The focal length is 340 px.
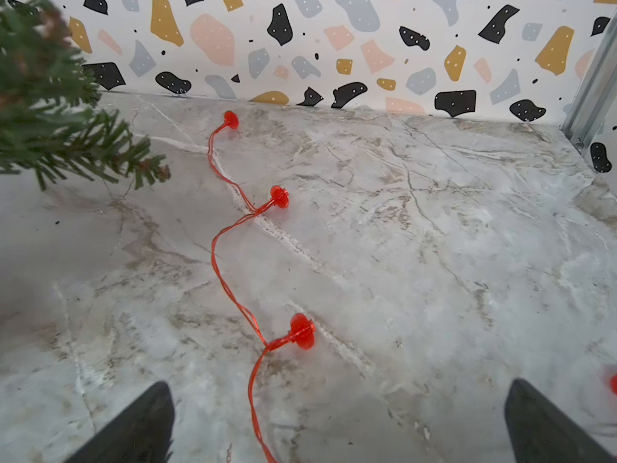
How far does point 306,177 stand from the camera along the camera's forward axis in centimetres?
32.7

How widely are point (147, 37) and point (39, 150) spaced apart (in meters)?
0.416

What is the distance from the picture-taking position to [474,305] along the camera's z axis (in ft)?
0.737

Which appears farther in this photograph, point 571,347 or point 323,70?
point 323,70

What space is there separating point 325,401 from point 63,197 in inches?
10.80

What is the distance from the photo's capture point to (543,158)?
0.345 meters

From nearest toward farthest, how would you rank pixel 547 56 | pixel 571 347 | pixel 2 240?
1. pixel 571 347
2. pixel 2 240
3. pixel 547 56

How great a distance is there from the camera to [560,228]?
272 millimetres

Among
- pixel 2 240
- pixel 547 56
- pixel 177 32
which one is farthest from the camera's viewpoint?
pixel 177 32

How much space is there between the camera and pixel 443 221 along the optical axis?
0.921 feet

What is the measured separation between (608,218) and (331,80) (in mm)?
346

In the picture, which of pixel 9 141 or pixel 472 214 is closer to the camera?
pixel 9 141

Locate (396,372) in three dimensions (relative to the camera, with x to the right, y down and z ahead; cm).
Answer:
(5.2, 7.5, 19.7)

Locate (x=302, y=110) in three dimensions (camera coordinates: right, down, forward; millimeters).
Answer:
(-5, -146, 426)

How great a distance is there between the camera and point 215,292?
0.240 m

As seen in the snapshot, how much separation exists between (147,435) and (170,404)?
0.012 m

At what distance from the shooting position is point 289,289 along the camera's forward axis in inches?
9.42

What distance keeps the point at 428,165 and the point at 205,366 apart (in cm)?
26.5

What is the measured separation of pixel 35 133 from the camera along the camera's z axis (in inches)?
4.40

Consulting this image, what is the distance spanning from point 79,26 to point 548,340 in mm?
607

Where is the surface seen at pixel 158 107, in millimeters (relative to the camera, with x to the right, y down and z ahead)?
(-183, -145, 427)

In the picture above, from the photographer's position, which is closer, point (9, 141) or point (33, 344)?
point (9, 141)

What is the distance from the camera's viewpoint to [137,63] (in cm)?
47.7
